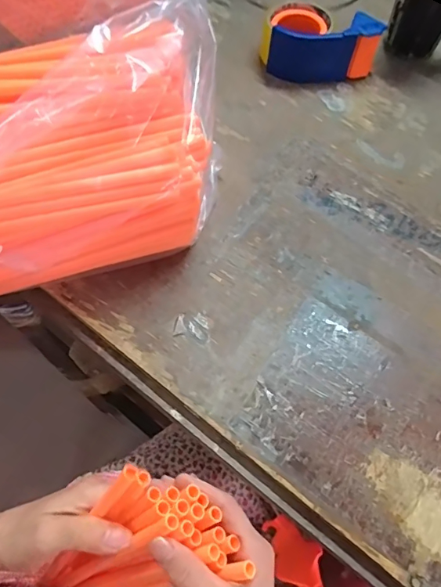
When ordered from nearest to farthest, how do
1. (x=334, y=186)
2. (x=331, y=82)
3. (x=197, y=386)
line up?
(x=197, y=386)
(x=334, y=186)
(x=331, y=82)

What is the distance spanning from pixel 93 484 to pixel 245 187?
0.340m

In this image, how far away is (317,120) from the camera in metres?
0.554

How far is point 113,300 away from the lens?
1.427 ft

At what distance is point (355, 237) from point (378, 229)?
0.031 meters

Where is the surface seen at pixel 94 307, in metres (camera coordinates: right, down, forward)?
(-0.124, 0.014, 0.435)

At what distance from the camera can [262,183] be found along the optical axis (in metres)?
0.505

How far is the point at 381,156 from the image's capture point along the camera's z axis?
0.533 m

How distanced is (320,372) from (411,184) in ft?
0.846

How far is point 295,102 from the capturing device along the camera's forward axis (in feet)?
1.860

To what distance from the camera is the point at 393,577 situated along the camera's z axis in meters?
0.341

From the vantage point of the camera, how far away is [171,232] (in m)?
0.416

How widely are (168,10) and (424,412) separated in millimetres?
402

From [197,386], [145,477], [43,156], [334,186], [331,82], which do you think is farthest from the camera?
[331,82]

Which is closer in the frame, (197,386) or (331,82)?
(197,386)

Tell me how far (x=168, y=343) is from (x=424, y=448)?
9.69 inches

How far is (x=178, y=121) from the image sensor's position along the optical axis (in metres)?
0.370

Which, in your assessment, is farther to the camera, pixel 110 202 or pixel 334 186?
pixel 334 186

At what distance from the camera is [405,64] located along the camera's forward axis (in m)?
0.598

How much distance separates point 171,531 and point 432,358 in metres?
0.289

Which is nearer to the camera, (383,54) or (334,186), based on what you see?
(334,186)

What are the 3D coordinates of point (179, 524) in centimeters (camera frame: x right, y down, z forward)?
(-2.6, 14.9, 28.1)

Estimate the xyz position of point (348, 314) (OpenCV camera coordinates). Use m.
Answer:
(0.127, 0.021, 0.440)
